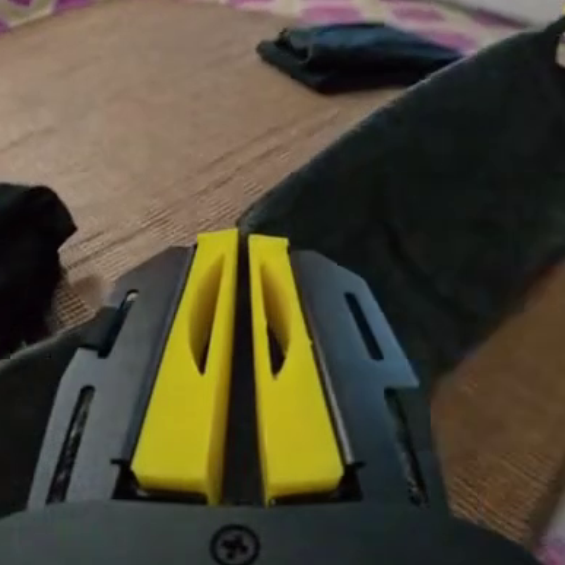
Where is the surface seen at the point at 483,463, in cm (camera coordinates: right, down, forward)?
(13.9, 12.7, 25.5)

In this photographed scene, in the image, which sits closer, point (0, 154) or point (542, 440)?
point (542, 440)

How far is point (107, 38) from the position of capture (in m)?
0.905

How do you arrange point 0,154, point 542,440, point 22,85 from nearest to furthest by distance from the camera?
point 542,440 → point 0,154 → point 22,85

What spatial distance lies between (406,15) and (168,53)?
0.751 metres

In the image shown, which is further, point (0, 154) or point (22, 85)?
point (22, 85)

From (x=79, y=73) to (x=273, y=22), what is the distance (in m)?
0.510

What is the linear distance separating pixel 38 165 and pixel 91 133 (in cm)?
9.9

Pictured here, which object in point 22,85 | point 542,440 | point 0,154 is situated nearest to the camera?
point 542,440

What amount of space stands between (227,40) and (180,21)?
286mm

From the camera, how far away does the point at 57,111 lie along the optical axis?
1.987 feet

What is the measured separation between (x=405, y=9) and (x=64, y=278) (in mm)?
1275

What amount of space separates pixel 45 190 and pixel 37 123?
0.382 m

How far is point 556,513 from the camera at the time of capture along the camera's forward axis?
227mm

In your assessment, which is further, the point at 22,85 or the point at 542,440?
the point at 22,85

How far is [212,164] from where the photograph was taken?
48.3 cm

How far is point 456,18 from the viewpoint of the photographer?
1.040m

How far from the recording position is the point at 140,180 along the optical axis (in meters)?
0.462

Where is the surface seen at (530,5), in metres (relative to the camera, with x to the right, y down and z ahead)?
(0.822, -0.850, 0.992)

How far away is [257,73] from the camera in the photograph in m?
0.674

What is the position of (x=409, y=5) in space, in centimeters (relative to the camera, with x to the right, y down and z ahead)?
(44.1, -90.0, 113.4)

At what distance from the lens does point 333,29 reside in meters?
0.669

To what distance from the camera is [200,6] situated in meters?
1.093
